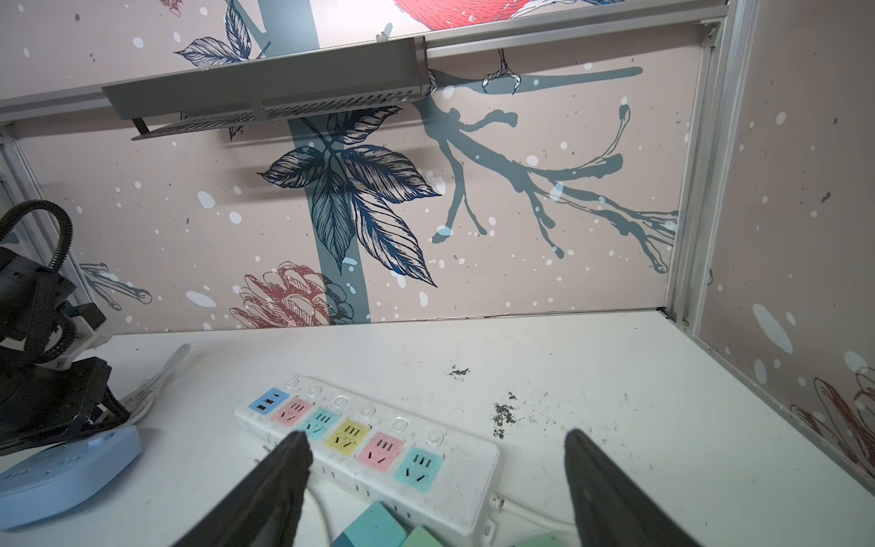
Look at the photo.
Would moving the gripper 20 centimeters in its pointing direction leave it still before the white power strip at column 369, row 440? Return a boolean.

false

hmm, the white power strip at column 369, row 440... left of my hand or right?

left

